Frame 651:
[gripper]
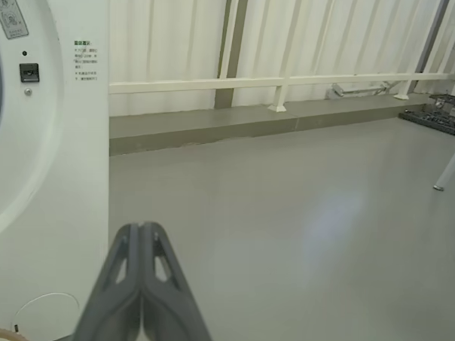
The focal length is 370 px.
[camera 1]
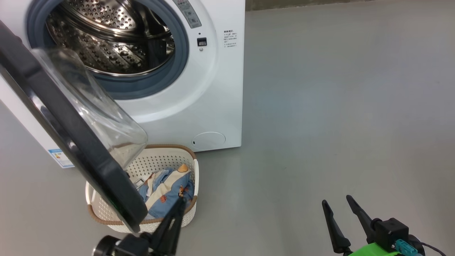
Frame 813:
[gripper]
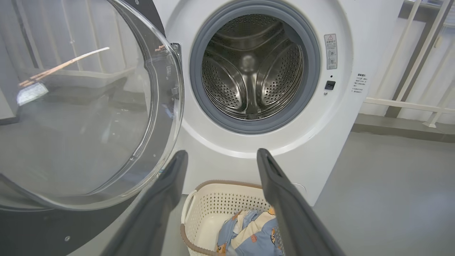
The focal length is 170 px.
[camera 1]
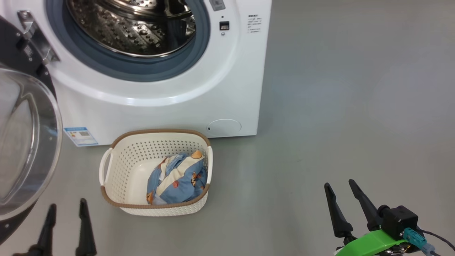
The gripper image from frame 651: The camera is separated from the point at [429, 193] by 54.9 inches.
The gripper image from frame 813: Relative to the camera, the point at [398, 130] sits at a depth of 49.2 inches.
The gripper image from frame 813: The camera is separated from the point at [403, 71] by 46.5 inches.
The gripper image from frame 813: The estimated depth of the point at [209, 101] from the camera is 19.0 inches.
